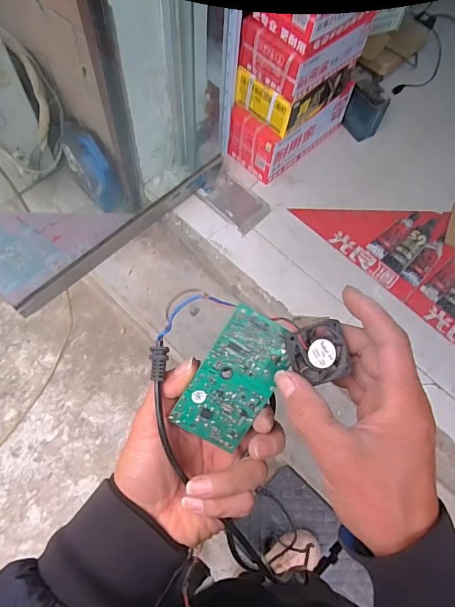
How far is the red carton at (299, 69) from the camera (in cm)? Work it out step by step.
Edges: (239, 46), (361, 53)
Real size ≈ 33.0 cm
Apparent size = sqrt((361 - 239)^2 + (53 - 46)^2) = 122 px
Focal length ≈ 420 px
Distance = focal length * real size / apparent size = 420 * 33.0 / 122 = 113.6 cm
